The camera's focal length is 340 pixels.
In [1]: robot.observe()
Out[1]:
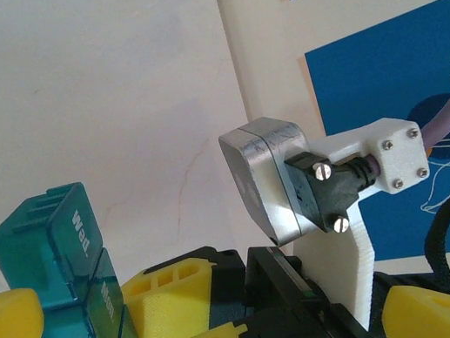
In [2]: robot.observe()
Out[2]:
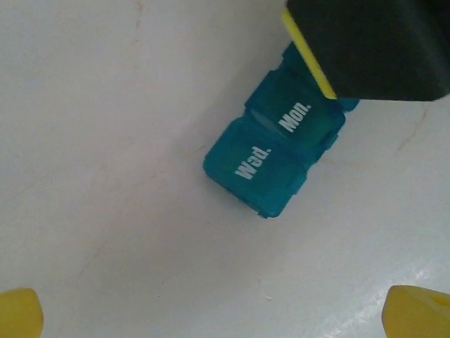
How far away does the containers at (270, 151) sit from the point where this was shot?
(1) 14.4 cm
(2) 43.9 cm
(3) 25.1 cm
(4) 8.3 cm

1

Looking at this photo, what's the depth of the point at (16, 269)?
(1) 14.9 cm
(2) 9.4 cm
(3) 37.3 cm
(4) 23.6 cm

1

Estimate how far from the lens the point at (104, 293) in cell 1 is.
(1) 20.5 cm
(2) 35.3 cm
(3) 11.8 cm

3

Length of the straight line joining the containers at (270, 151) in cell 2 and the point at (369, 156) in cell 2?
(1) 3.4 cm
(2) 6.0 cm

2

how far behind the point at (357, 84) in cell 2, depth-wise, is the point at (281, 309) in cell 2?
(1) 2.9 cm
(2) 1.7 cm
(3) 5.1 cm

3

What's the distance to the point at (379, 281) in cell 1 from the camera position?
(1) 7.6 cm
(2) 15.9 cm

2

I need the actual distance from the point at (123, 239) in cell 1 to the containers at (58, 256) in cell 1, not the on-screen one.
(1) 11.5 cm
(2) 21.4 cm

2

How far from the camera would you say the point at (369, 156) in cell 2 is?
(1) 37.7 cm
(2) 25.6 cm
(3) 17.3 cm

3

